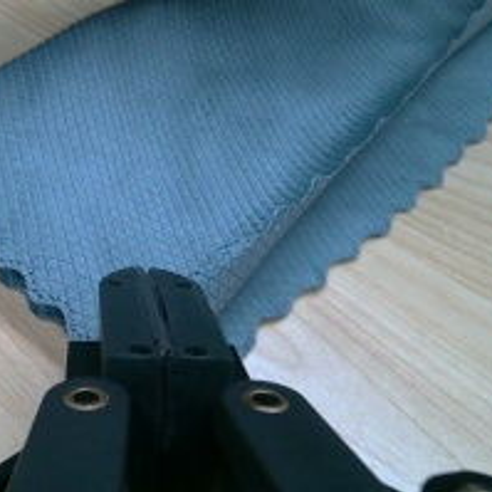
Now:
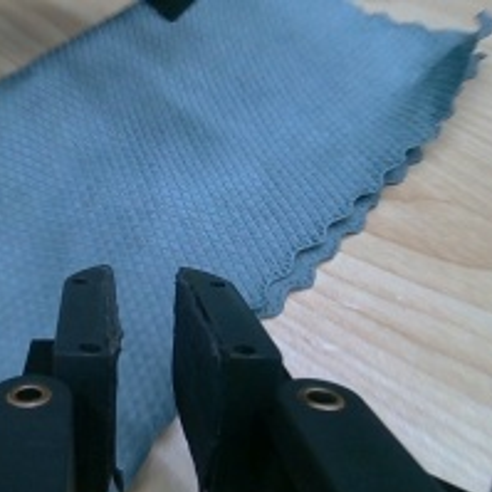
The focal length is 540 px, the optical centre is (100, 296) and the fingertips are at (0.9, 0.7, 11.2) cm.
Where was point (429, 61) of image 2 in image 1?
out of view
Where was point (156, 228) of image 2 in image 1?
[279, 134]
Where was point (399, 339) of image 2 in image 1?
out of view
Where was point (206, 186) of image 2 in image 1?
[322, 101]
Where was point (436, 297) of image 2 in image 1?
out of view
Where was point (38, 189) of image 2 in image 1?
[161, 97]
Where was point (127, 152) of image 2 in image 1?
[242, 70]
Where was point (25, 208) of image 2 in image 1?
[152, 113]
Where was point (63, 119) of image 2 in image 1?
[180, 39]
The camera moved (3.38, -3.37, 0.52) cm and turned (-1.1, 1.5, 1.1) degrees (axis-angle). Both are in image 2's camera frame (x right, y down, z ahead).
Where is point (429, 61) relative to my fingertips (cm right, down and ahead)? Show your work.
Same point in image 1: out of view, so can't triangulate
Depth by eye ≈ 20.5 cm
Right of the camera = (x - centre x) × depth / focal length = (429 - 100) × 20.5 / 540 = 12.5 cm
Down from the camera = (y - centre y) × depth / focal length = (61 - 296) × 20.5 / 540 = -8.9 cm
From the fingertips = (right, down, depth) - fingertips = (12.5, -8.9, 20.5) - (0.9, 0.7, 11.2) = (11.6, -9.6, 9.3) cm
Between the fingers? no
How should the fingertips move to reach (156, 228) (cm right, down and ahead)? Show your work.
Same point in image 1: (279, 134)
Lens distortion: small
With the camera's turn undone = (279, 134) rotated by (1.1, -1.5, -1.1) degrees = (261, 121)
Shift in y = 121 - 228 = -107 px
Pixels from centre = 121 - 296 = -175 px
Depth = (focal length × move down - pixels from centre × move ahead) / shift = (540 × (-3.37) - (-175) × 0.52) / (-107) = (-1819.8 - (-91)) / (-107) = -1728.8 / (-107) = 16.2 cm
Right of the camera = (x - centre x) × depth / focal length = (156 - 100) × 16.2 / 540 = 1.7 cm
Down from the camera = (y - centre y) × depth / focal length = (228 - 296) × 16.2 / 540 = -2.0 cm
From the fingertips = (right, down, depth) - fingertips = (1.7, -2.0, 16.2) - (0.9, 0.7, 11.2) = (0.8, -2.7, 5.0) cm
Between the fingers? no
